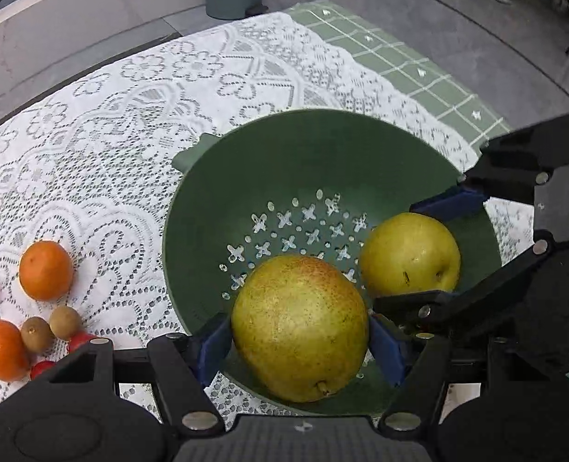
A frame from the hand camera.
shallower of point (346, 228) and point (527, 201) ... Point (527, 201).
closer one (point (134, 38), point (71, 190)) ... Point (71, 190).
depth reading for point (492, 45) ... 1.425 m.
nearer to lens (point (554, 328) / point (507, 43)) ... Point (554, 328).
